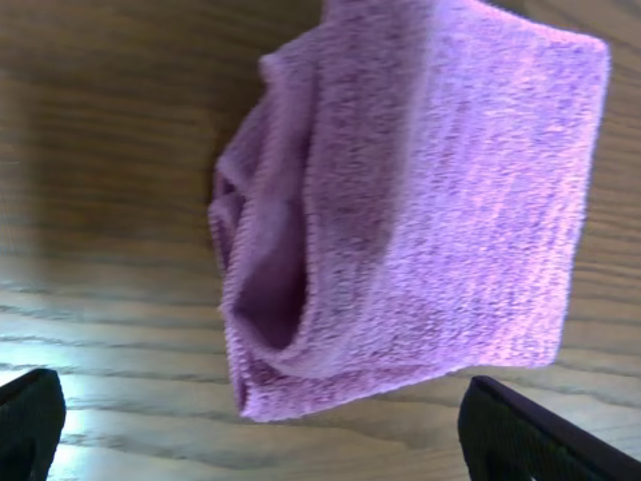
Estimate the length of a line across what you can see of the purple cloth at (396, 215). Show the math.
True size: about 14.1 cm
Edge pixels: (215, 184), (574, 246)
Apparent size = sqrt((574 - 215)^2 + (246 - 184)^2) = 364 px
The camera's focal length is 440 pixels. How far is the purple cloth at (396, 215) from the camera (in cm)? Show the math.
Depth = focal length * true size / apparent size = 440 * 14.1 / 364 = 17.0 cm
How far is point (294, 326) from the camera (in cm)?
14.1
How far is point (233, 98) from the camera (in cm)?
15.8
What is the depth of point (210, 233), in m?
0.161
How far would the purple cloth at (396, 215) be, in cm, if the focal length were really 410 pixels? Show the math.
Depth = focal length * true size / apparent size = 410 * 14.1 / 364 = 15.9 cm
